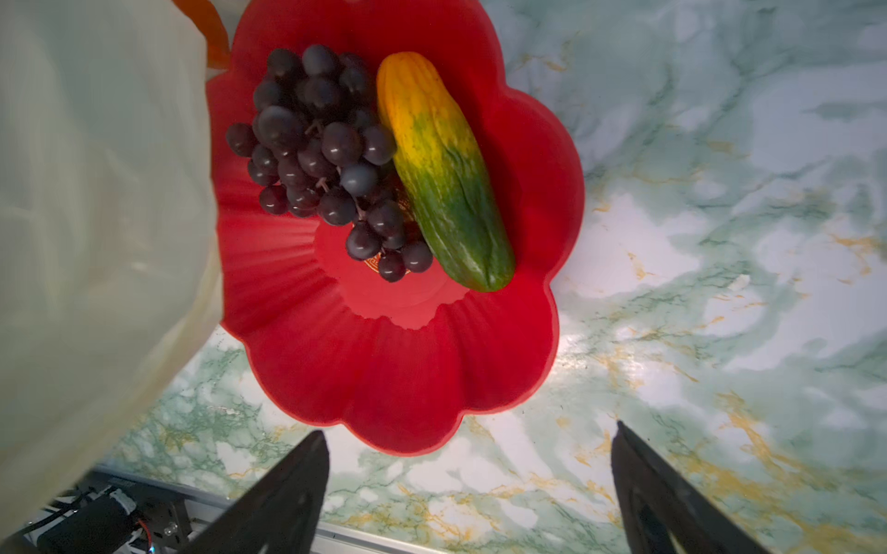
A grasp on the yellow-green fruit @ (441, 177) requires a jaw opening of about 0.043 m.
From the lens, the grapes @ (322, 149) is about 0.143 m away.
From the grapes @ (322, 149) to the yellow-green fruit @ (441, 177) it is 0.056 m.
